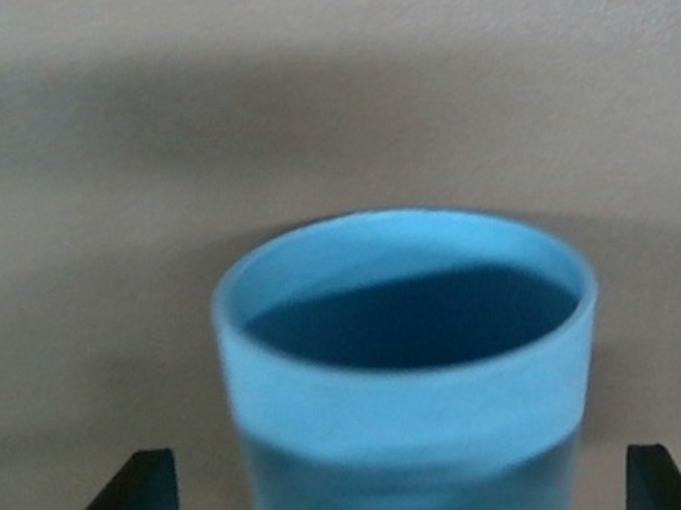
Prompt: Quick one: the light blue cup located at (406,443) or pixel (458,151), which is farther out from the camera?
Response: Pixel (458,151)

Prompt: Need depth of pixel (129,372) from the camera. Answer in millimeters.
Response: About 218 mm

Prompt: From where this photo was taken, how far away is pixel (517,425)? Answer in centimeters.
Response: About 15.6 cm

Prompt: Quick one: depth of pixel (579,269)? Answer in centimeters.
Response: About 18.4 cm

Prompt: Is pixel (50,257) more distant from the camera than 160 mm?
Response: Yep

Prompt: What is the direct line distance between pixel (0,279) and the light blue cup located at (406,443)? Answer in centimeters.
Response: About 12.1 cm

